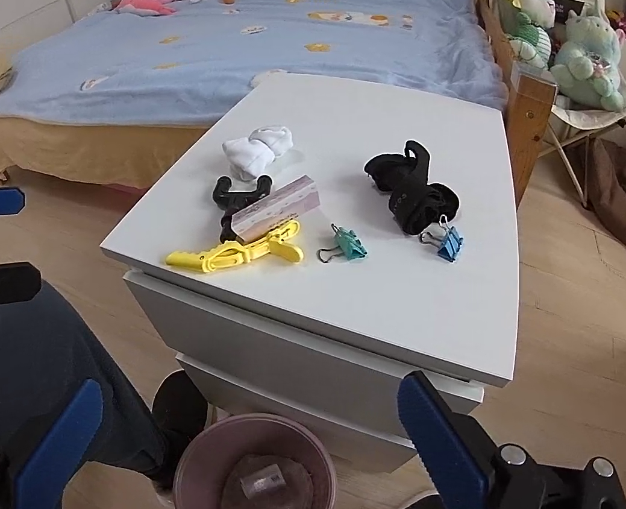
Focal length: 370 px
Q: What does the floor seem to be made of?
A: The floor seems to be made of wood or a wood-look laminate.
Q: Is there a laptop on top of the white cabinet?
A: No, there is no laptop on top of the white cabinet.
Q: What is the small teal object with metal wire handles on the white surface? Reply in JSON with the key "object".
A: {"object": "binder clip"}
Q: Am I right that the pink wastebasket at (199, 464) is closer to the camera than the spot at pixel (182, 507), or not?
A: No
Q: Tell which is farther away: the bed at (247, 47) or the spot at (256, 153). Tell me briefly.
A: The bed lies farther out.
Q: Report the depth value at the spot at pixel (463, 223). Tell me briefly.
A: It's about 29.8 cm away.
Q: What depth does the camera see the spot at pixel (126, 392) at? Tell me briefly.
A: Depth: 32.4 cm.
